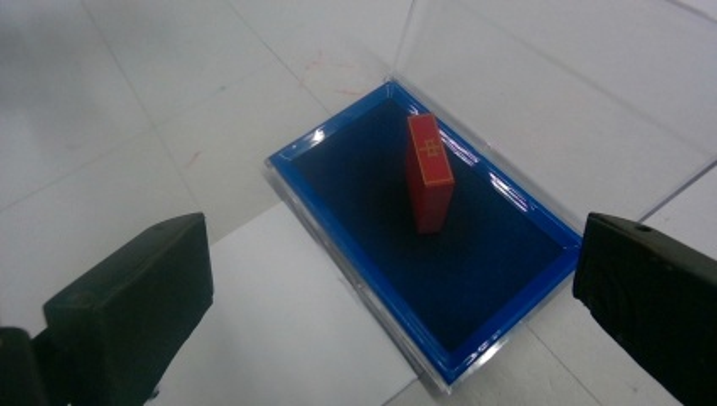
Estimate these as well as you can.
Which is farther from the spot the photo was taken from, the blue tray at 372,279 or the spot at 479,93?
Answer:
The spot at 479,93
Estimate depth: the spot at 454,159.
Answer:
178 millimetres
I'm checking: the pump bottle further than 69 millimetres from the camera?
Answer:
I'd need a view that shows the pump bottle, and this one doesn't.
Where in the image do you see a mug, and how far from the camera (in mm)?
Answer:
The camera can't see the mug from here.
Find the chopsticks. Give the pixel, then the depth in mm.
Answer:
I don't see any chopsticks in this image.
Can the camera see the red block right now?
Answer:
Yes
